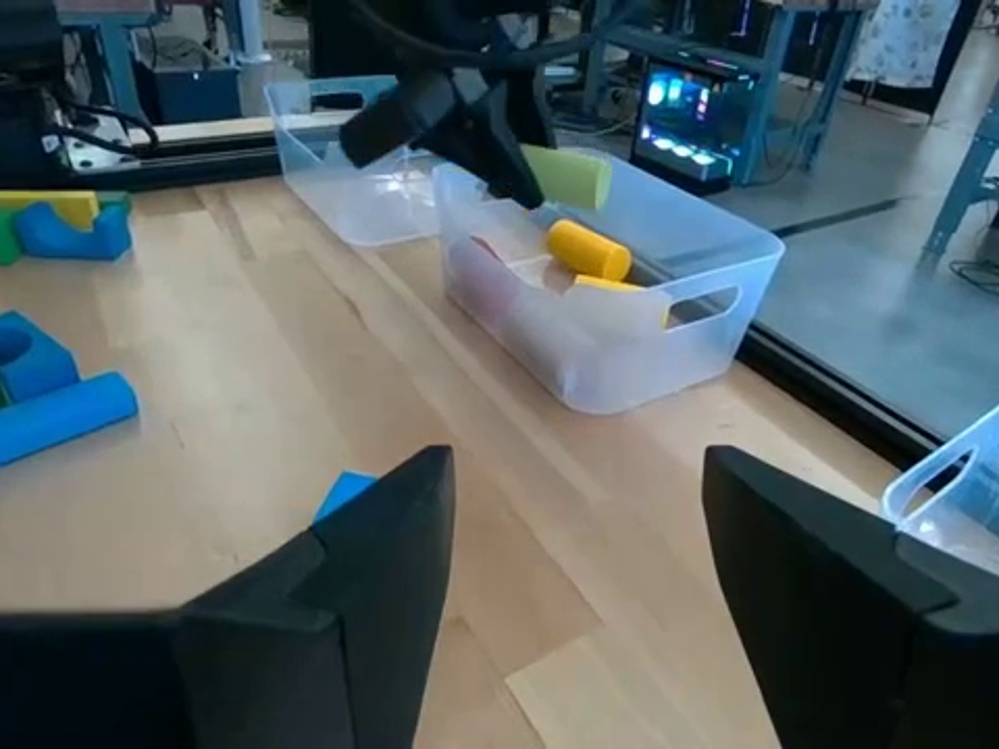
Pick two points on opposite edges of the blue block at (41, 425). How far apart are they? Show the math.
Real size ≈ 2.4 cm
Opposite edges: (33, 399), (49, 447)
Apparent size = √((49 - 33)² + (447 - 399)²) = 51 px
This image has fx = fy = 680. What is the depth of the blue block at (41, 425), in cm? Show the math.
Distance = focal length × real size / apparent size = 680 × 2.4 / 51 = 32.0 cm
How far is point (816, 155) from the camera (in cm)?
382.4
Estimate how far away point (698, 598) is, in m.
0.281
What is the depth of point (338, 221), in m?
0.532
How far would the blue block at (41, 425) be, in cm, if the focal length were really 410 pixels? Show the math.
Distance = focal length × real size / apparent size = 410 × 2.4 / 51 = 19.3 cm
